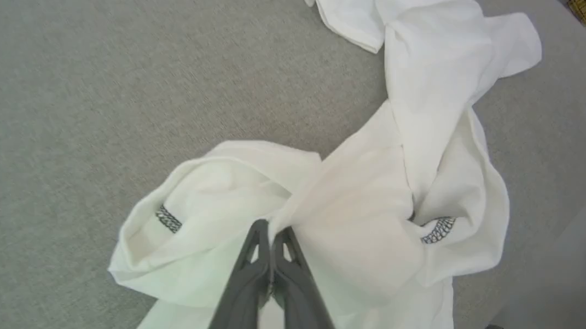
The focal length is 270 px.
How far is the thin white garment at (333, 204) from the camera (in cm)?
14.7
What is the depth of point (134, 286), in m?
0.14
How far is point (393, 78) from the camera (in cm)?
18.5
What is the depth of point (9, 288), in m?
0.14
